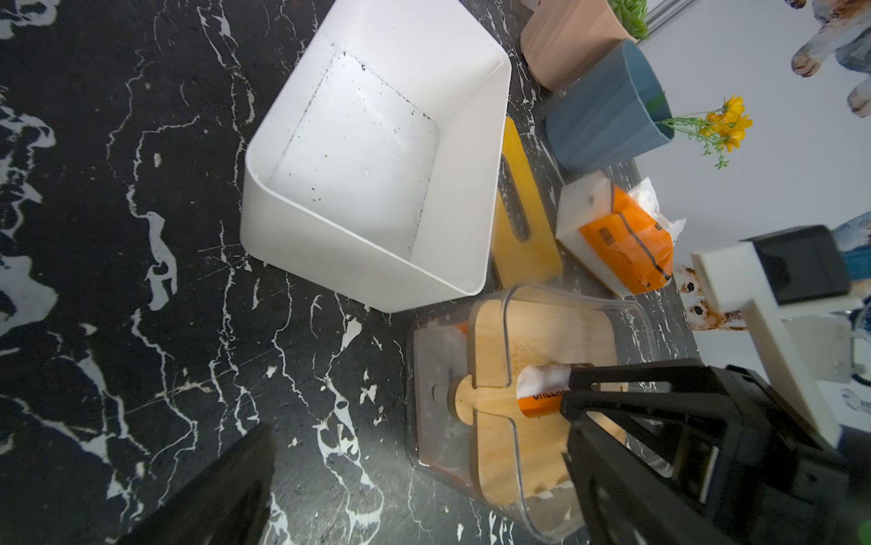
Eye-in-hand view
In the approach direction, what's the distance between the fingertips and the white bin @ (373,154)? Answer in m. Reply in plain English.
Looking down the gripper's axis, the fingertips are behind the white bin @ (373,154) by 0.215 m.

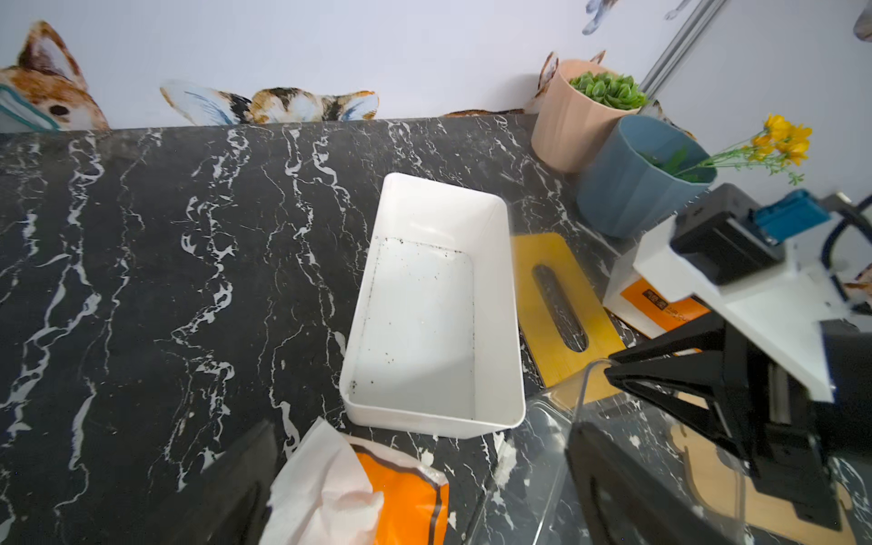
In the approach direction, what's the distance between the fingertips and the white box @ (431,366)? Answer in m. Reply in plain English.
Looking down the gripper's axis, the fingertips are behind the white box @ (431,366) by 0.168 m.

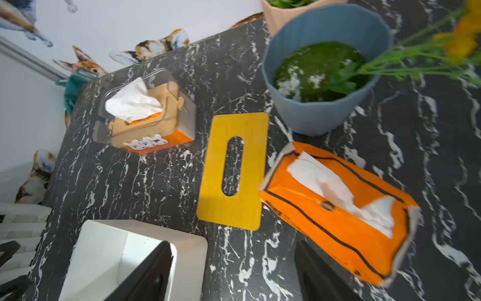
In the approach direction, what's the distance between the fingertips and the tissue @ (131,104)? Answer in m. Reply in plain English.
Looking down the gripper's axis, the fingertips are behind the tissue @ (131,104) by 0.257 m.

